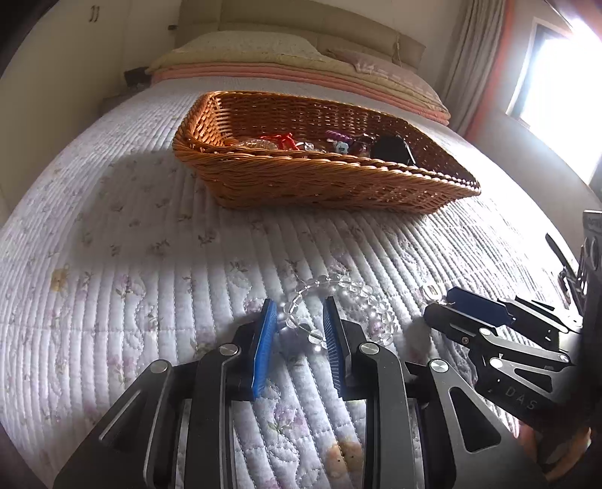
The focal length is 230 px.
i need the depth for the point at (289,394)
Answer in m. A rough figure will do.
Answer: 0.10 meters
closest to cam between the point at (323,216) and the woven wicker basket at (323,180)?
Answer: the woven wicker basket at (323,180)
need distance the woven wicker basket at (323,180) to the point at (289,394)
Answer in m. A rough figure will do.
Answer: 0.13 meters
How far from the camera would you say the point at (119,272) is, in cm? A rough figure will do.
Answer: 12 centimeters
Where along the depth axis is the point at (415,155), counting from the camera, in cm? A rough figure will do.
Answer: 27 centimeters
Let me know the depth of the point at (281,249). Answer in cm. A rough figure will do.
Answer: 16 centimeters
